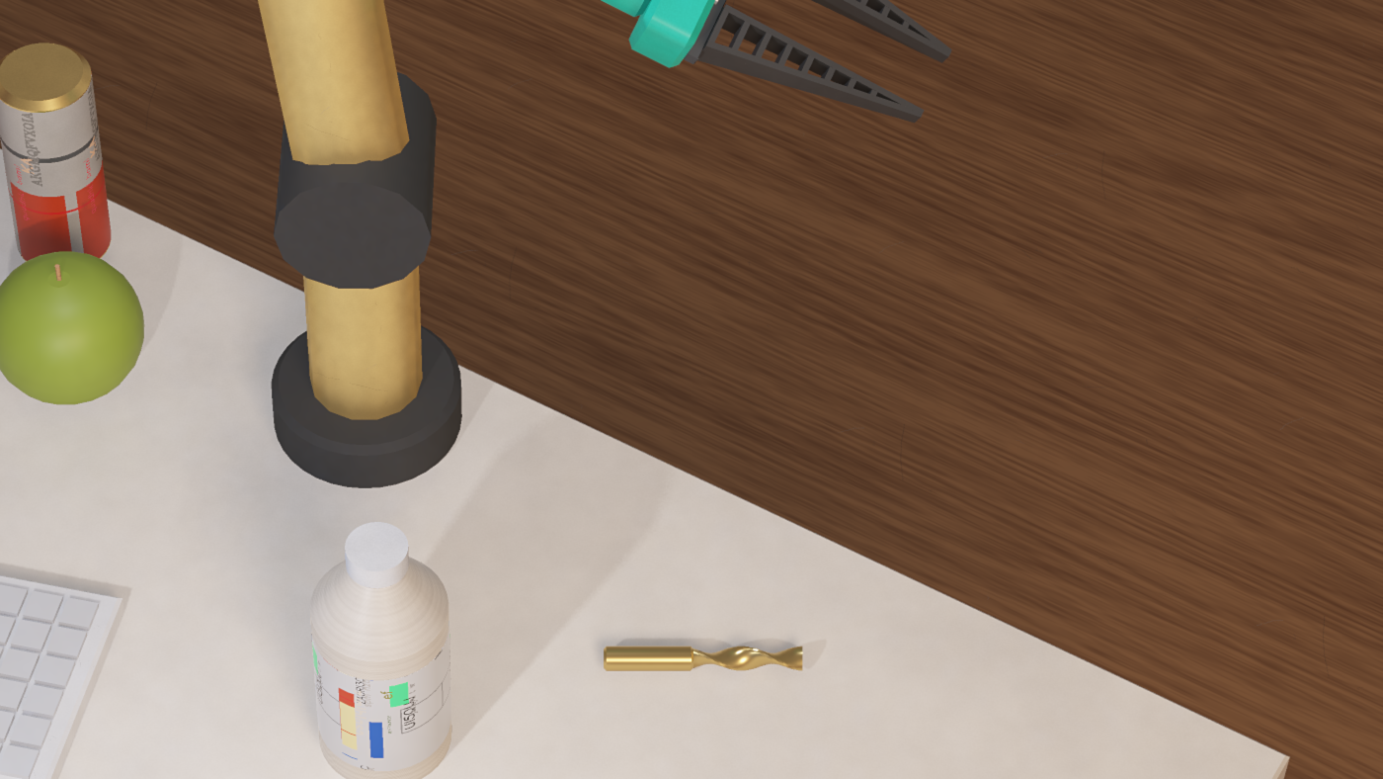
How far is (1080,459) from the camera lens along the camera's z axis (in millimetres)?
3032

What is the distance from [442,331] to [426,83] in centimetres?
31.0

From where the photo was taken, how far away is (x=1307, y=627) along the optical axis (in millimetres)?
2921

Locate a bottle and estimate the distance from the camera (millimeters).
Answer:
(381, 659), 1706 millimeters

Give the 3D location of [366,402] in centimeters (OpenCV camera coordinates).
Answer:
(-17.1, 0.7, 188.8)

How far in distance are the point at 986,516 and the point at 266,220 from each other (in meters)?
0.70

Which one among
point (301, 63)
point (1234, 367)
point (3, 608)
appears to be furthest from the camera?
point (1234, 367)

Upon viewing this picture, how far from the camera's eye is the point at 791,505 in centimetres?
298.6

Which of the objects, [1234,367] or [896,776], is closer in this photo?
[896,776]

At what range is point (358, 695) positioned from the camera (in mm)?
1728

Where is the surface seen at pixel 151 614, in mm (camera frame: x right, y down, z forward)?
(-280, 116, 1851)

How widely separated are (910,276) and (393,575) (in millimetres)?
1524

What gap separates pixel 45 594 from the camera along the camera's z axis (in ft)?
6.02

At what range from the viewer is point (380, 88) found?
173.2 centimetres

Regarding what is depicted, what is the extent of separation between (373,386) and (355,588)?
203 millimetres

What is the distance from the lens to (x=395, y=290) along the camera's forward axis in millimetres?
1832

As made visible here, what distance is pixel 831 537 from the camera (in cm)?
296.5

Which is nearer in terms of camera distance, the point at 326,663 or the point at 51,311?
the point at 326,663
